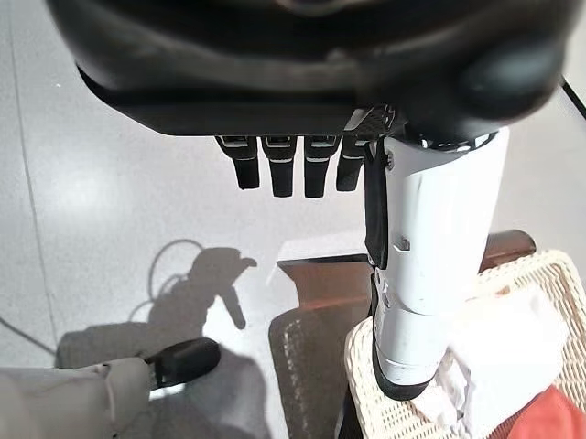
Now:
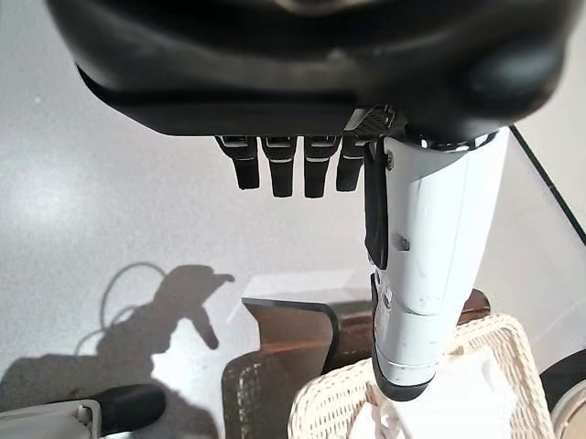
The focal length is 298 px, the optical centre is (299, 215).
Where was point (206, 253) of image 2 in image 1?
[238, 222]
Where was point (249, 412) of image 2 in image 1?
[296, 363]
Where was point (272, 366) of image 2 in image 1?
[313, 321]
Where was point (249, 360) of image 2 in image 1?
[291, 317]
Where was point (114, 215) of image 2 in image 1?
[148, 191]
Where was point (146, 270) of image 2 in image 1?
[186, 242]
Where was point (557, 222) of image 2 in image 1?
out of view
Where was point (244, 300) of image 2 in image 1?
[279, 263]
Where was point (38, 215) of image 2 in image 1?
[79, 197]
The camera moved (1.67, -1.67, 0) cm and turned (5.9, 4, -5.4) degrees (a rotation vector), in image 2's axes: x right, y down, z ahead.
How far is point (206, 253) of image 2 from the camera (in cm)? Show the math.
Same point in image 1: (238, 222)
Lens distortion: small
With the camera's turn undone = (238, 222) rotated by (-5.9, -4, 5.4) degrees = (214, 246)
Shift in x = 214 - 206 = 8 px, too small to triangulate
Estimated depth ≈ 64.2 cm
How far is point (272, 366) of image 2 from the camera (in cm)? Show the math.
Same point in image 1: (313, 321)
Lens distortion: small
With the camera's turn undone = (313, 321) rotated by (-5.9, -4, 5.4) degrees = (280, 357)
Shift in y = 357 - 366 = -9 px, too small to triangulate
Estimated depth ≈ 61.1 cm
